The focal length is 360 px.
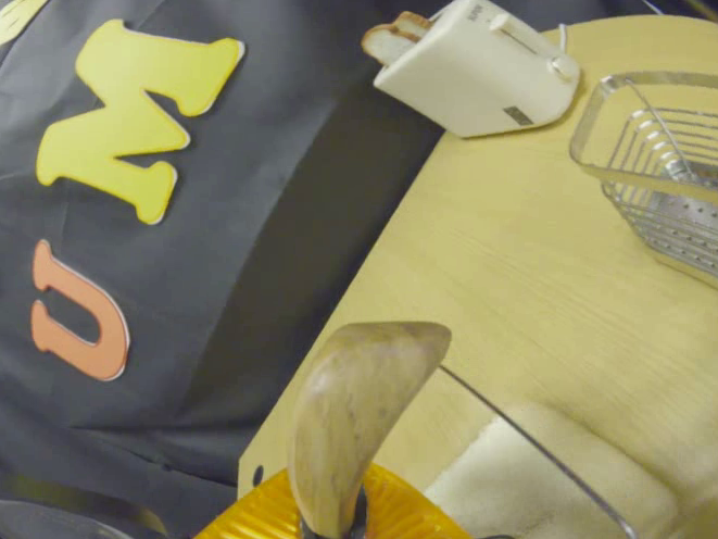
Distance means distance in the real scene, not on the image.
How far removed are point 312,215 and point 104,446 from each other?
36.73 inches

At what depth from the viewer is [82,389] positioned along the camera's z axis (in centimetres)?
64.4

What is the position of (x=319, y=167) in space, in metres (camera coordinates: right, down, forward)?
(-0.056, -0.180, 0.532)

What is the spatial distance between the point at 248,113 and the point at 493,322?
45.3 cm

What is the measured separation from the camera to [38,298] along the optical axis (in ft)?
1.800

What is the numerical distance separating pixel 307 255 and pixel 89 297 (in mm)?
455

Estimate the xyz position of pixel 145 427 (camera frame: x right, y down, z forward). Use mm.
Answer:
(-563, 451, 728)

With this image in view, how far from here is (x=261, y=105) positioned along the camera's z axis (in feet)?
1.533

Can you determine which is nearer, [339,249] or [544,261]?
[544,261]

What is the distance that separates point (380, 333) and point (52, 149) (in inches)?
26.93

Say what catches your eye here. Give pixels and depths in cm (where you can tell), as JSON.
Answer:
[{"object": "clear rice tray", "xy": [559, 472]}, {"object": "wooden spoon", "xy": [355, 416], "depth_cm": 7.9}]

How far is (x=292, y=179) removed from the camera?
20.92 inches

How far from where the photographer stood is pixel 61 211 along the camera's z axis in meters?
0.485

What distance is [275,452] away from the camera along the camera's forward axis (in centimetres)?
55.4

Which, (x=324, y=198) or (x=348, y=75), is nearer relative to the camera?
(x=348, y=75)

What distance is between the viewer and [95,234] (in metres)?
0.519

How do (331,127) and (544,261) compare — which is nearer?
(544,261)

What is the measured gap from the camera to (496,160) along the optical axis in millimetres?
435
